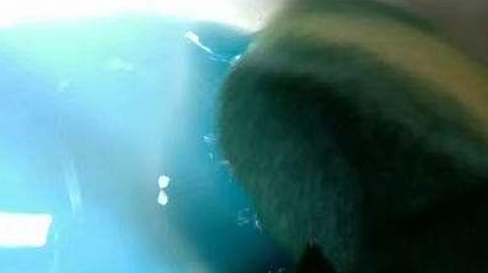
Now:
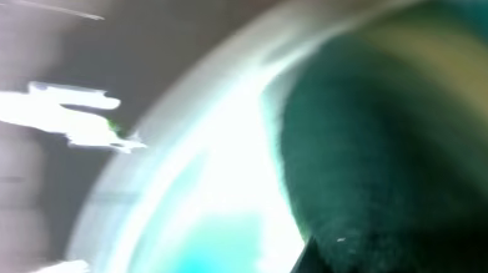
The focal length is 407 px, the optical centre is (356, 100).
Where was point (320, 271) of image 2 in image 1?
on the gripper
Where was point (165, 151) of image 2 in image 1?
out of view
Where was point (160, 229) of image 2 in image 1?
out of view
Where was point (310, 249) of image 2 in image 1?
on the gripper
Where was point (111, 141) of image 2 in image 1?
out of view
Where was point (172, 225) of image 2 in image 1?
out of view
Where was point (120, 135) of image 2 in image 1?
out of view
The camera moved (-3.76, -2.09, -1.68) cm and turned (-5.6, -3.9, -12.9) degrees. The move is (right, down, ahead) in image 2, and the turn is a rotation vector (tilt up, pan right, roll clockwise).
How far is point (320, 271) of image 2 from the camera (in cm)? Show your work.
Match in image 1: it moves with the camera, so can't triangulate
Estimated depth ~ 7.0 cm
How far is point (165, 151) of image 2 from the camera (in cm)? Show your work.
Match in image 1: out of view, so can't triangulate
Estimated depth ~ 8.7 cm
